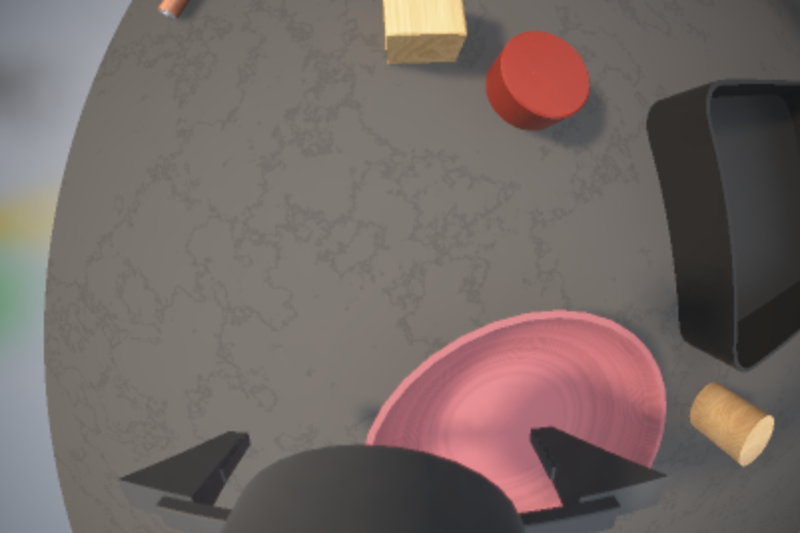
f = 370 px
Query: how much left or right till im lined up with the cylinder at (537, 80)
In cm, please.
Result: Something like 6.2cm right.
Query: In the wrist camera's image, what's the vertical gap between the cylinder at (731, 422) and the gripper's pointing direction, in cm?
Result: Jog 3.3cm down.
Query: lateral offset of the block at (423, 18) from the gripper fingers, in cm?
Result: 1.4cm right to line up with the block at (423, 18).
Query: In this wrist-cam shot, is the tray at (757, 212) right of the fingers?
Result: Yep.
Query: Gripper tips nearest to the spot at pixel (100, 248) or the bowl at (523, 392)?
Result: That would be the bowl at (523, 392).
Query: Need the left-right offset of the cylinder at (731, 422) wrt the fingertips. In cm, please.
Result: Probably 21.9cm right.
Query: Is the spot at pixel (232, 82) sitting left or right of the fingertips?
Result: Looks like left.
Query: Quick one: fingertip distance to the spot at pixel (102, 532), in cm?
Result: 34.1cm, roughly.
